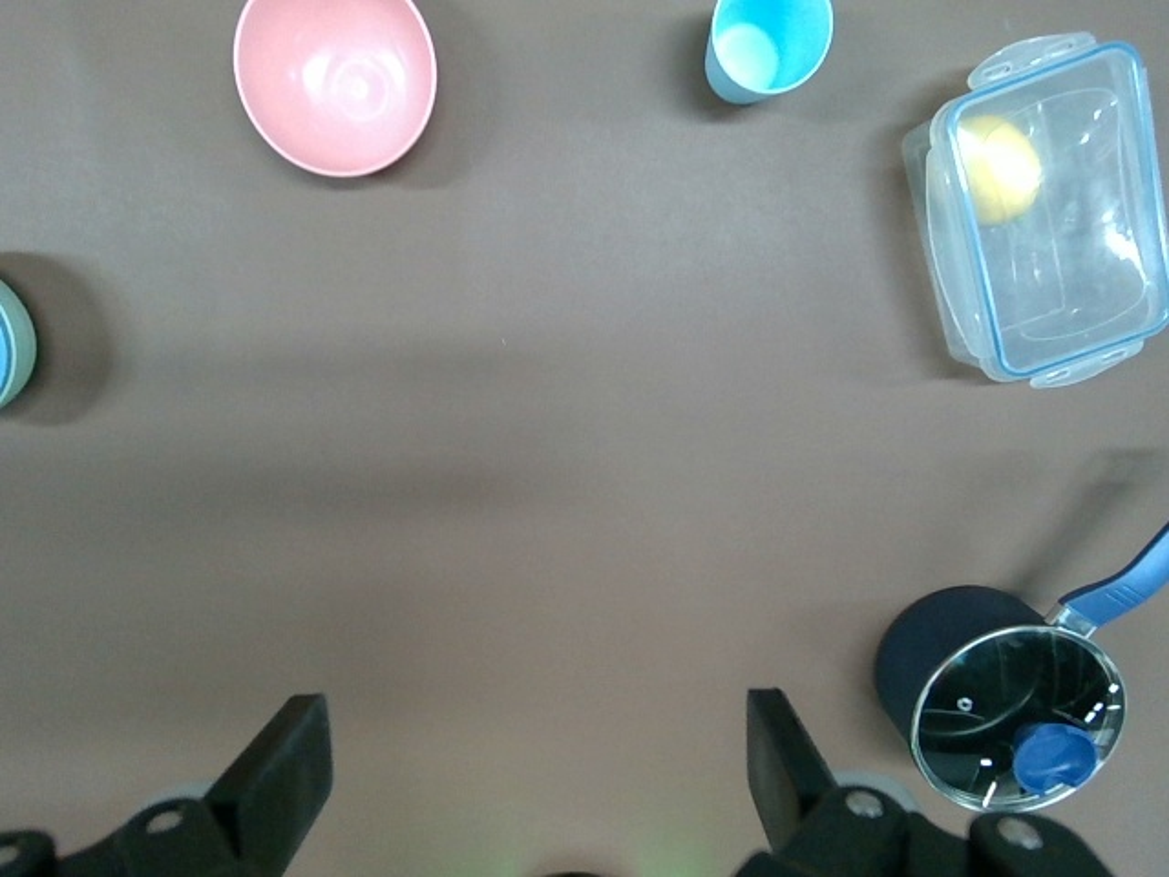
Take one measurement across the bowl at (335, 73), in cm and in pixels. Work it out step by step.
True size ≈ 13.2 cm
Edges: (238, 88), (435, 88)
Apparent size = 435 − 238 = 197 px
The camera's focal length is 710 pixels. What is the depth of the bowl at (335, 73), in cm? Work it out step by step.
Depth = focal length × true size / apparent size = 710 × 13.2 / 197 = 47.6 cm
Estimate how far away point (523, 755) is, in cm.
66.1
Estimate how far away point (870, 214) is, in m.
0.547
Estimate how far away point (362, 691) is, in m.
0.642
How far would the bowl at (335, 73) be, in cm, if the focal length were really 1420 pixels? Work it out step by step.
Depth = focal length × true size / apparent size = 1420 × 13.2 / 197 = 95.1 cm
